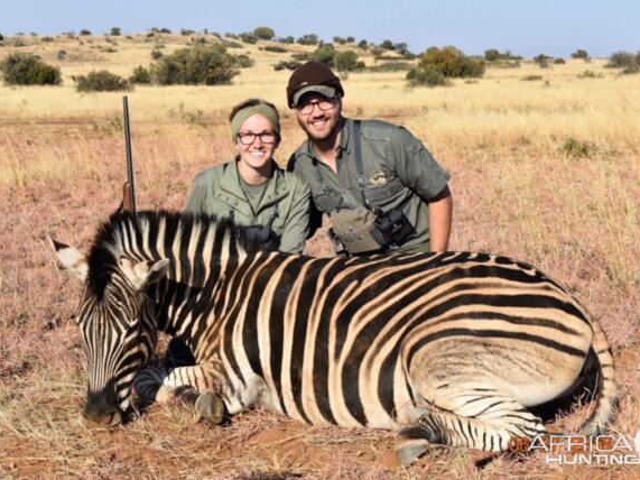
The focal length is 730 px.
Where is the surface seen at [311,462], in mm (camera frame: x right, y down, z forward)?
(-43, 1069, 3504)

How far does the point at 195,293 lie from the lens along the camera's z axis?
410 centimetres

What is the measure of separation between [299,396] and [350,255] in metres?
1.57

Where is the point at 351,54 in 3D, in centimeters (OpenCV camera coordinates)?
(251, -1481, 5819)

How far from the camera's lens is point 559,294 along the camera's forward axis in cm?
345

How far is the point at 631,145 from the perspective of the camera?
1352 centimetres

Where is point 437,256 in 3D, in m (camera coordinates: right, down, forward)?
(0.62, 0.09, 3.86)

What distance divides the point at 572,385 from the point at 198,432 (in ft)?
6.21

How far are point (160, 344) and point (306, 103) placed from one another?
1979 mm

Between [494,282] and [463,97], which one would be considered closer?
[494,282]

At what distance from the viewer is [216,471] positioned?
3446mm

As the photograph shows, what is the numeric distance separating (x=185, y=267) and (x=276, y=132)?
121cm

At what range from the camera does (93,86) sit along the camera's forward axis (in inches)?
1394

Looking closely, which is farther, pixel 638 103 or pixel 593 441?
pixel 638 103

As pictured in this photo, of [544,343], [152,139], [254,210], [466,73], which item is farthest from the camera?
[466,73]

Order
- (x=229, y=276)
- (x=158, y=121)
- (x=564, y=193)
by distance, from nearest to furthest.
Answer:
(x=229, y=276) → (x=564, y=193) → (x=158, y=121)

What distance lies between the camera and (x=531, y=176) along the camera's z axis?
10685mm

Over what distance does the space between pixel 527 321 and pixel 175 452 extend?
5.99 ft

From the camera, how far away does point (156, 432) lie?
3.81 metres

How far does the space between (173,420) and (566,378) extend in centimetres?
203

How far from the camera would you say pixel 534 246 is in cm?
708

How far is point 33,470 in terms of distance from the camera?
349 centimetres

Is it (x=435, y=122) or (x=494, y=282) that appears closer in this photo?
(x=494, y=282)
